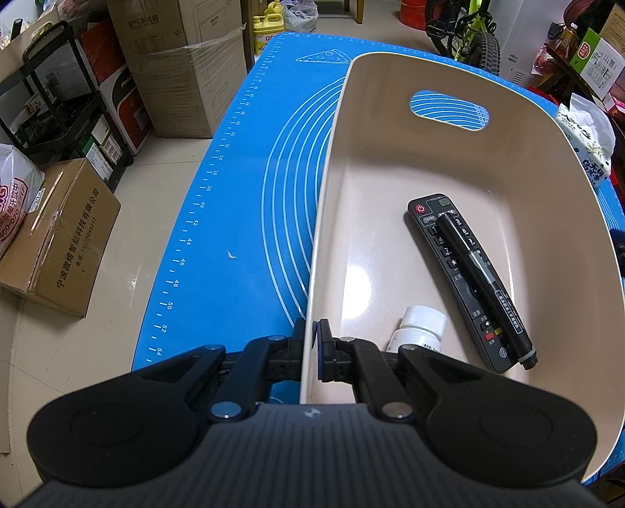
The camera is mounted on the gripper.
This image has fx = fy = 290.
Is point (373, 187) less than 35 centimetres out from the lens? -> yep
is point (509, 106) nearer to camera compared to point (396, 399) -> nope
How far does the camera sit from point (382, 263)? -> That's 23.7 centimetres.
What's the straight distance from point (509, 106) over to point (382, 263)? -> 19.5 centimetres
